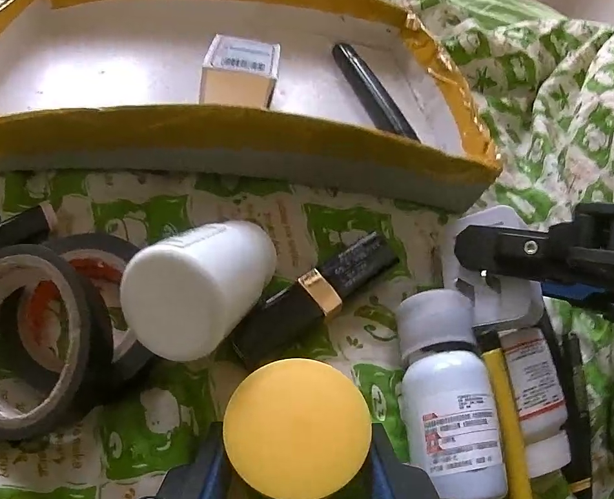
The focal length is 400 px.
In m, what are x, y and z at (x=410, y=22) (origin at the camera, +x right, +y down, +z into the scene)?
(0.081, -0.184, 0.272)

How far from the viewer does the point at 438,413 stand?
4.54 inches

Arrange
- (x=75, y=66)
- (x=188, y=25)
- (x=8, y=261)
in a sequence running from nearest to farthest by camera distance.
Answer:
(x=8, y=261)
(x=75, y=66)
(x=188, y=25)

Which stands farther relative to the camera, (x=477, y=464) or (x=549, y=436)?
(x=549, y=436)

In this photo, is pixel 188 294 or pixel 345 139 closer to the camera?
pixel 188 294

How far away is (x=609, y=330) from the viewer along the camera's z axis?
0.17 m

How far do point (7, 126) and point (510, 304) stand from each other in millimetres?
217

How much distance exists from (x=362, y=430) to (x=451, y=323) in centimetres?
6.2

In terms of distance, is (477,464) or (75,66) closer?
(477,464)

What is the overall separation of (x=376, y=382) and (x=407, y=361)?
0.01m

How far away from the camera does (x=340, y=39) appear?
11.49 inches

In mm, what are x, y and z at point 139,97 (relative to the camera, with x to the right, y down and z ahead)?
(-90, -89, 196)

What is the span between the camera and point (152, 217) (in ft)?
0.52

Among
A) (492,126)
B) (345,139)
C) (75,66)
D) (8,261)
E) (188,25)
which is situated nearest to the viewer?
(8,261)

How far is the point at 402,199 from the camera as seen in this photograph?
0.20 metres

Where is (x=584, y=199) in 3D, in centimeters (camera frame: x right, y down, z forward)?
(18.1, -4.2, 21.5)

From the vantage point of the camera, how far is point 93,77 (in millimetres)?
198

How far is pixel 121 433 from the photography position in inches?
4.16

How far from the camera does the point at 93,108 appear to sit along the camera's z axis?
128mm

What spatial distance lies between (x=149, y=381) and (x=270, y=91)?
0.14m

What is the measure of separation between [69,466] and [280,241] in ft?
0.39

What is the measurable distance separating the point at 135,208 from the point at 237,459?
0.375 feet

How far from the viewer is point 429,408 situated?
0.12m
